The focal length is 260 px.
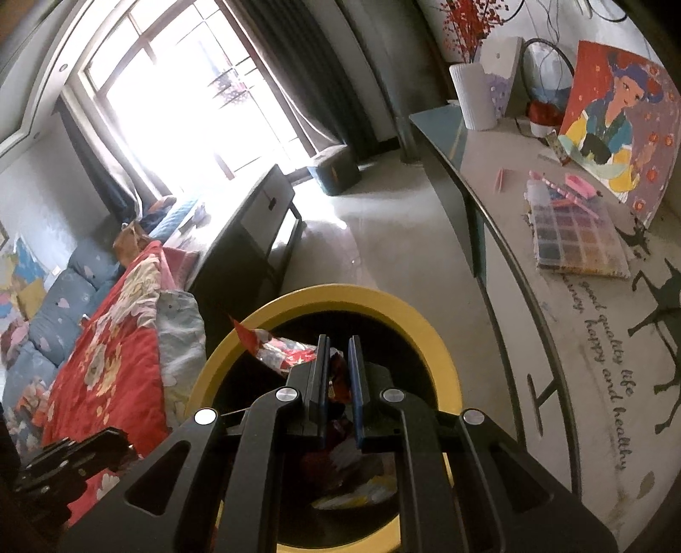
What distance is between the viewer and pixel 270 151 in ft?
6.813

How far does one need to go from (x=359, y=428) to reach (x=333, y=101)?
1812 millimetres

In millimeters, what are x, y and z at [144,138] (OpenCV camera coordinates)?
(-2005, -1458, 1830)

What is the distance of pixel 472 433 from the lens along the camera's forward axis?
60mm

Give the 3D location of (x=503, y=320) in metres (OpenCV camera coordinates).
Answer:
(0.330, 0.082, 0.445)

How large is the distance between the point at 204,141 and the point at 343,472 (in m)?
2.506

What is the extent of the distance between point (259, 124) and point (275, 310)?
2195 millimetres

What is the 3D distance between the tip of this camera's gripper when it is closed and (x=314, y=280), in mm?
1016

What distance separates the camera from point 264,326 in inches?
11.17

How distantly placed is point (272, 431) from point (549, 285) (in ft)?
1.028

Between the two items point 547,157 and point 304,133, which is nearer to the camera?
point 547,157

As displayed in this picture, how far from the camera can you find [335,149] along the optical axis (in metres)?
1.549

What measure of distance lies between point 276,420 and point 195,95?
2632 mm

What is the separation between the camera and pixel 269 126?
189.3 cm

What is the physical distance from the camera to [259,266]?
3.456 ft

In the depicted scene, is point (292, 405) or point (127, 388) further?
point (127, 388)

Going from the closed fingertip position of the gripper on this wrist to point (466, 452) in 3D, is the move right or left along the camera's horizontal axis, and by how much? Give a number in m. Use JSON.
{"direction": "right", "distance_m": 0.036}

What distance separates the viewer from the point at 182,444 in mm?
54

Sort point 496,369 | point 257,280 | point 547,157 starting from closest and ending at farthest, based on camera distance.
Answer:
point 547,157 → point 496,369 → point 257,280

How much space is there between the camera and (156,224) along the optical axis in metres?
1.762

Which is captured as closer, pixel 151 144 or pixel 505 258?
pixel 505 258

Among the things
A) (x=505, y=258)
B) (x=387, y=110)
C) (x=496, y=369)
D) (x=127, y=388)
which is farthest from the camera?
(x=387, y=110)

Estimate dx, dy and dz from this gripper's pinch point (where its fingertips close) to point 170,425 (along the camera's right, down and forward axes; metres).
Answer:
(-0.163, 0.103, 0.054)

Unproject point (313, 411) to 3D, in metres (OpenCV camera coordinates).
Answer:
(-0.008, 0.042, 0.076)

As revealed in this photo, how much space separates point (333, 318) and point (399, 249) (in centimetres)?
82.8

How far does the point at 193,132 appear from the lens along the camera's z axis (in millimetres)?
1857

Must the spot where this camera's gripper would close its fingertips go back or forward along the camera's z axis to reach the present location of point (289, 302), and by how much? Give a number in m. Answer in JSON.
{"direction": "forward", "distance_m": 0.151}
